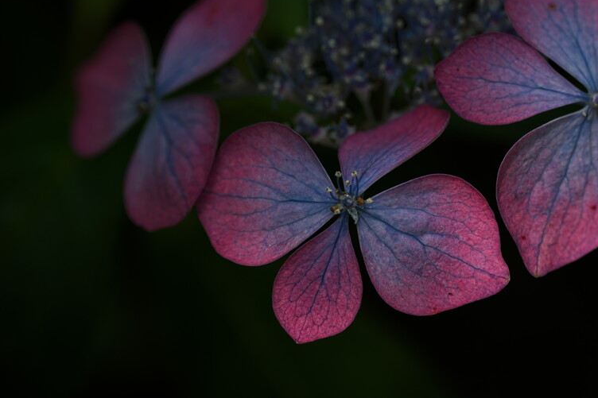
the cluster of tiny buds near (386,31) distance from the pink petal near (563,191): 44 mm
distance between the flower center near (347,196) and the pink sterile floret near (577,143): 32 mm
